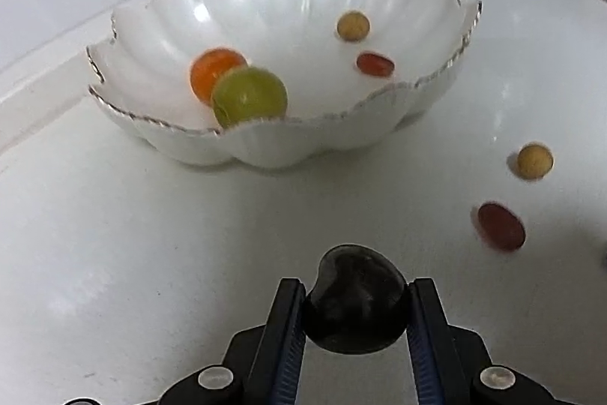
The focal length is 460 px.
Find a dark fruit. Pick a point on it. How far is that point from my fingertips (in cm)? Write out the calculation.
Where the fingertips would meet: pixel (354, 294), depth ≈ 13.1 cm
Dark fruit: pixel (358, 313), depth ≈ 10.8 cm
Forward = object depth − fingertip depth = 10.8 − 13.1 = -2.3 cm
Right of the fingertips ≈ 0.1 cm
Down from the fingertips ≈ -0.1 cm
Distance = √(forward² + right² + down²) = √((-2.3)² + 0.1² + (-0.1)²) = 2.3 cm
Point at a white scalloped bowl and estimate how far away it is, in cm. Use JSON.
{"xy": [275, 11], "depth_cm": 41.2}
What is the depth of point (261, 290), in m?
0.230
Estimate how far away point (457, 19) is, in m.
0.314
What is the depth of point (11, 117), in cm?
32.4
